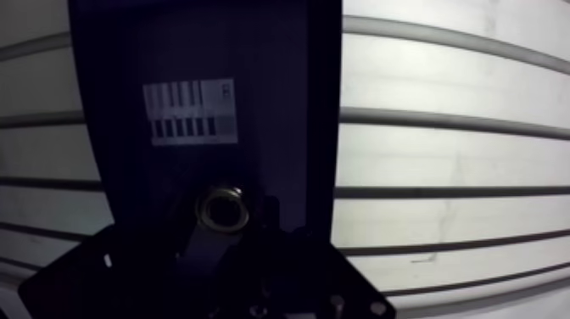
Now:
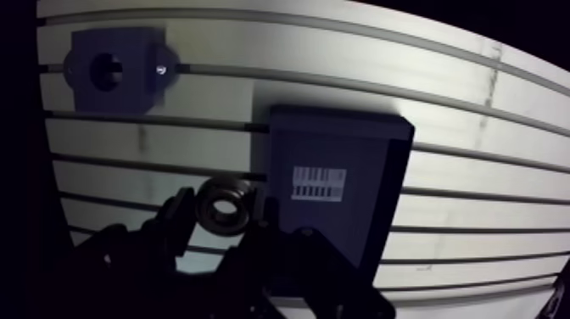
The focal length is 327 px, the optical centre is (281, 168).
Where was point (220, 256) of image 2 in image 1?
hidden
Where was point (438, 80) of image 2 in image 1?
out of view
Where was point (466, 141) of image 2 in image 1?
[469, 17]
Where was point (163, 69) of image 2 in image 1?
out of view
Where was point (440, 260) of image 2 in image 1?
[452, 245]
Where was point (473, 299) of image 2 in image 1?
[505, 298]
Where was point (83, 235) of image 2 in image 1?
out of view
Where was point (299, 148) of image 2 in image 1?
[144, 51]
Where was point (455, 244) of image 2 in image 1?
[475, 217]
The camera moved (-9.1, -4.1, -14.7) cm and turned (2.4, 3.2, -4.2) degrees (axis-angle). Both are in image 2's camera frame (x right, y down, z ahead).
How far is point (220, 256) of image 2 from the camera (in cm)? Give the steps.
Same point in image 1: hidden, so can't triangulate
Depth by eye ≈ 36.1 cm
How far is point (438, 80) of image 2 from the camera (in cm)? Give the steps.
Same point in image 1: out of view, so can't triangulate
Depth by eye ≈ 27.4 cm
